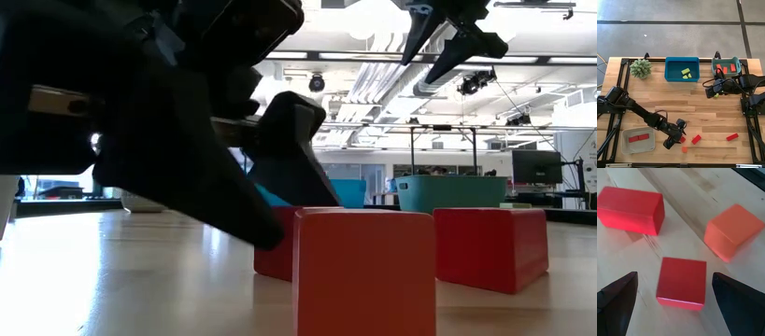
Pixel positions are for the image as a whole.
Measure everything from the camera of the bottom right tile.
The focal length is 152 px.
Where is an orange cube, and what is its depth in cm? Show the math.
Pixel: (733, 231)
Endpoints: (717, 215), (744, 243)
Apparent size = sqrt((744 - 717)**2 + (243 - 215)**2) = 39 px
Actual size ~ 2.9 cm
Distance = focal length * actual size / apparent size = 152 * 2.9 / 39 = 11.3 cm
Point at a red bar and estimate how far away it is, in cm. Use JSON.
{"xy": [629, 210], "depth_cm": 13.1}
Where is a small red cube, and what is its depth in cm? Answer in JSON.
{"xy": [681, 283], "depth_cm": 9.7}
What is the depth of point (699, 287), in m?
0.095
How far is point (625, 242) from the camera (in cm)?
15.0
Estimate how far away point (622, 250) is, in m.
0.147
